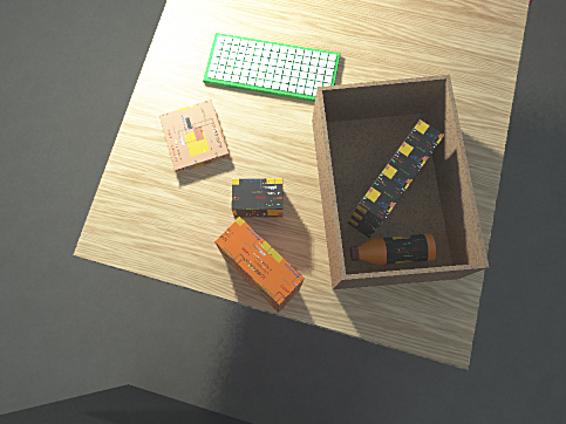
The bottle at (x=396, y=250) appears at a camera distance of 4 feet.
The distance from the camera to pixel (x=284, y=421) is 7 feet.
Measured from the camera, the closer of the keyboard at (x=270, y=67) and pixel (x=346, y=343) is the keyboard at (x=270, y=67).
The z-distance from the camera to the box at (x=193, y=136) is 4 feet.
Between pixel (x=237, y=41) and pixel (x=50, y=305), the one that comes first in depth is pixel (x=237, y=41).
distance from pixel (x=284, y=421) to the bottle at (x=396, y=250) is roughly 4 feet
